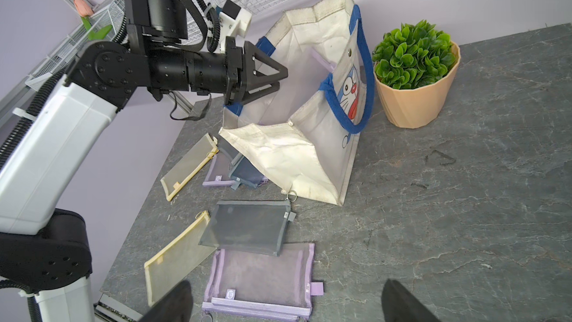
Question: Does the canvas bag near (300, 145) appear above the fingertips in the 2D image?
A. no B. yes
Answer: B. yes

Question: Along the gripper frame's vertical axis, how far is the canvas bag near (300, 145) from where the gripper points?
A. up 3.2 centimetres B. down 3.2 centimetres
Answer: B. down 3.2 centimetres

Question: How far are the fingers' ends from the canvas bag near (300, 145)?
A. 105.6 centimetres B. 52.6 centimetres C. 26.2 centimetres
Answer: C. 26.2 centimetres

